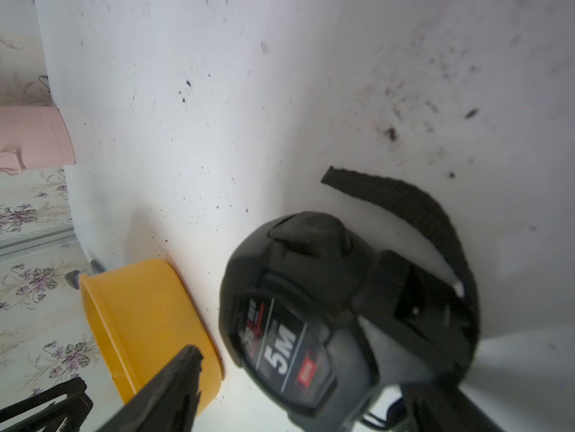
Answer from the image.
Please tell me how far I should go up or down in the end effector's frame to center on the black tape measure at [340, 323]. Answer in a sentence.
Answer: Nudge it 3.7cm up.
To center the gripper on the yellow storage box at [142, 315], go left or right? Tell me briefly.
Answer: My answer: left.
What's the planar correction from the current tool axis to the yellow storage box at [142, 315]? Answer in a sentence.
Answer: The gripper should go 12.4cm left and 6.6cm down.
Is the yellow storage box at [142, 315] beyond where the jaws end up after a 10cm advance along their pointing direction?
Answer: no
